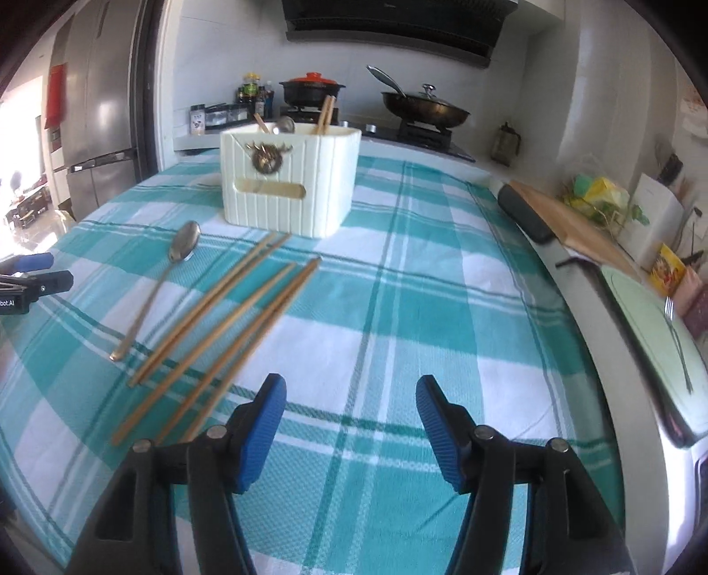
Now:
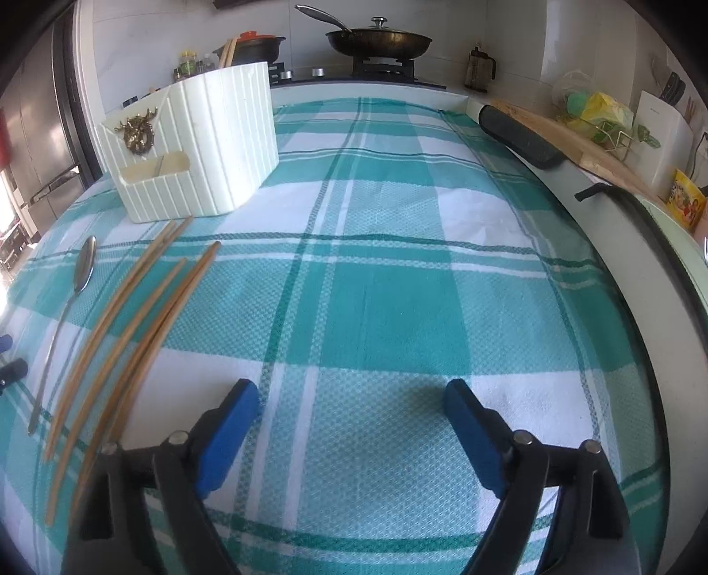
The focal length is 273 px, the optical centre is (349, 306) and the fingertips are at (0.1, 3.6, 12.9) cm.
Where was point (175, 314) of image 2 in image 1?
[294, 296]
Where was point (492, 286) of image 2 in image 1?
[490, 315]
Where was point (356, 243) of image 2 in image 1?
[412, 278]
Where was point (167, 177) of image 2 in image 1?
[281, 198]
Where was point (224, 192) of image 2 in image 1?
[322, 224]
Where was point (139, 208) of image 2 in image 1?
[241, 213]
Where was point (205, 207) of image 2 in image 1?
[304, 230]
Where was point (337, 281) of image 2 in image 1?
[403, 297]
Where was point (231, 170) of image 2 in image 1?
[330, 210]
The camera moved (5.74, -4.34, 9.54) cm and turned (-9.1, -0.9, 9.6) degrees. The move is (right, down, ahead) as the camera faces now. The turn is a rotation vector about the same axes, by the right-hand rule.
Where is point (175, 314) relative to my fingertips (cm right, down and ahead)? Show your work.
Same point in image 1: (294, 296)
Lens distortion: too large to triangulate
Estimated depth ≈ 14.1 cm
Right of the camera ≈ -10.6 cm
Down from the camera ≈ 0.5 cm
Offset = (right, down, depth) − fingertips = (-10.6, 0.5, 14.1) − (0.1, 3.6, 12.9) = (-10.7, -3.1, 1.2) cm
Would the fingertips close on that exact spot? no
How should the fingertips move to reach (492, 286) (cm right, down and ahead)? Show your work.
Same point in image 1: (490, 315)
Lens distortion: significant, but it mostly cancels in the depth
With the camera's turn undone = (490, 315) rotated by (9.1, 0.9, -9.6) degrees = (493, 247)
Shift in y = 247 − 286 = -39 px
Pixels from centre = 247 − 306 = -59 px
Depth = (focal length × move down − pixels from centre × move ahead) ÷ shift = (273 × (-4.34) − (-59) × 9.54) ÷ (-39) = (-1184.82 − (-562.86)) ÷ (-39) = -621.96 ÷ (-39) = 15.9 cm
Right of the camera ≈ 9.3 cm
Down from the camera ≈ -1.3 cm
Offset = (right, down, depth) − fingertips = (9.3, -1.3, 15.9) − (0.1, 3.6, 12.9) = (9.2, -4.9, 3.0) cm
Would the fingertips close on that exact spot? no
